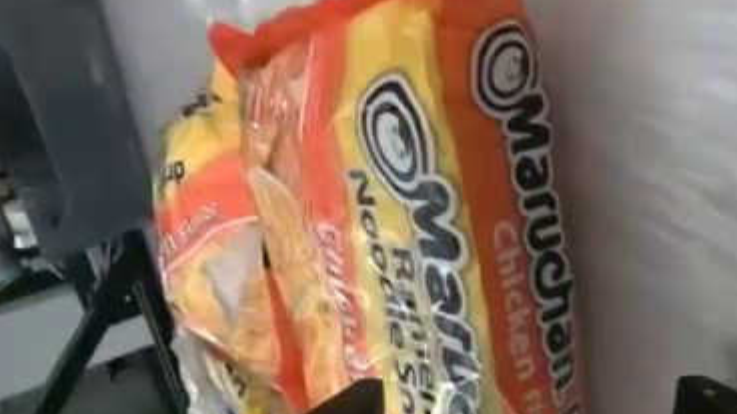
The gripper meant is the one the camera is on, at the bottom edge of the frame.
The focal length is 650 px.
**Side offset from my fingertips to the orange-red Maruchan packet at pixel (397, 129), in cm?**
left by 2.1 cm

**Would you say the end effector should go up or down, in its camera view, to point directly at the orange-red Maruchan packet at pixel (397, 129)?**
up

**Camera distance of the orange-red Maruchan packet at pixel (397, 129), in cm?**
9.8 cm

